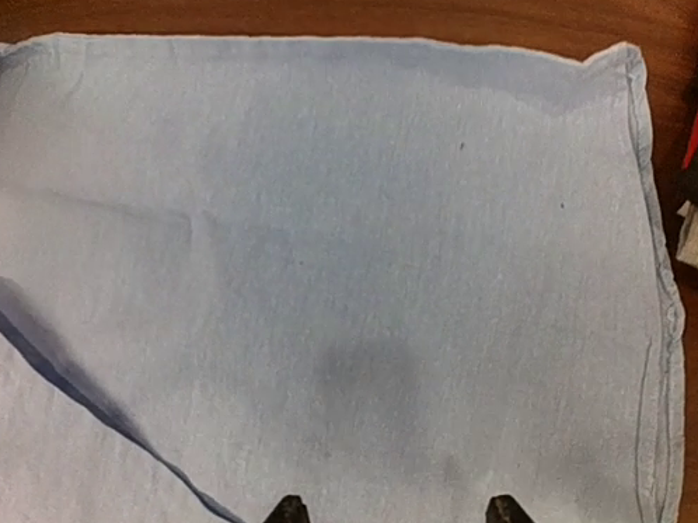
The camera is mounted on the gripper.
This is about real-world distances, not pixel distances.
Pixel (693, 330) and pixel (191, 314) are 0.209 metres apart.
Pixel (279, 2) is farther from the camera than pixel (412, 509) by 0.066 metres.
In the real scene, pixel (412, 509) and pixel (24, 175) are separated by 0.246 metres, point to point.
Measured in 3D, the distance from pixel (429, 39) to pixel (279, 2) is 0.081 metres.
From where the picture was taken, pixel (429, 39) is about 0.203 metres away.
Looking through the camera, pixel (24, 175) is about 0.213 metres away.
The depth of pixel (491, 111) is 0.190 metres.
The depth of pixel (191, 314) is 0.182 metres.
